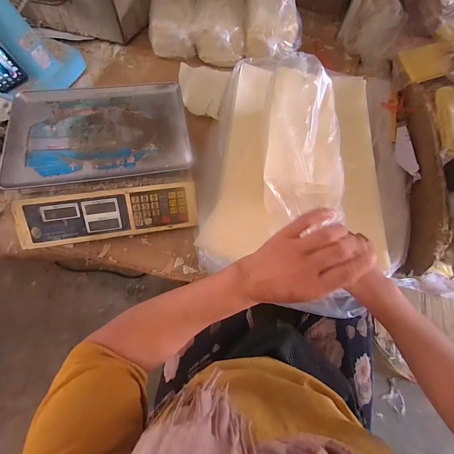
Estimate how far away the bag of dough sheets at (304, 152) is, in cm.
42.8
